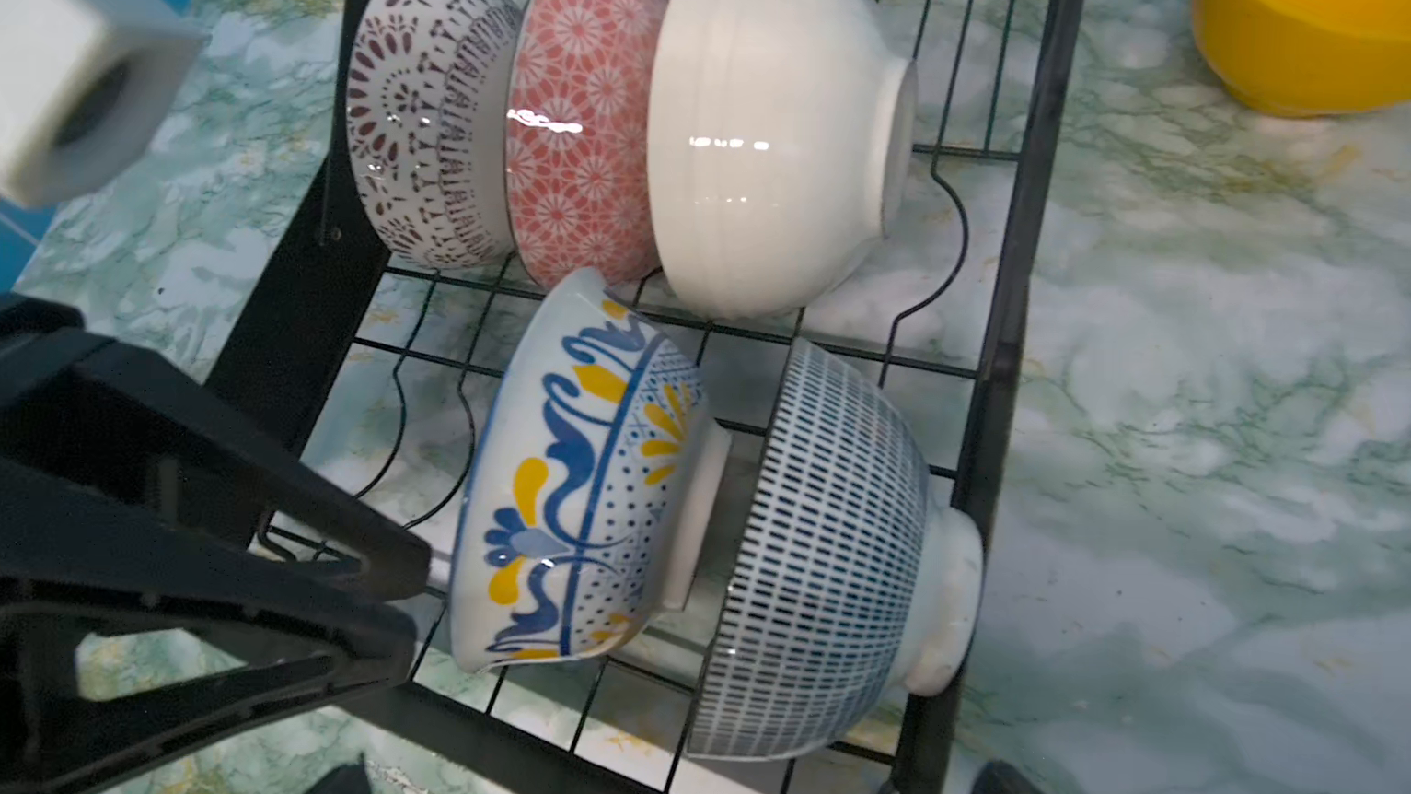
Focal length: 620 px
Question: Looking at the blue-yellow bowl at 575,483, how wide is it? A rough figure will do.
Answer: ~0.05 m

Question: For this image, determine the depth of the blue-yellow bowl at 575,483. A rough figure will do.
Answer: ~0.15 m

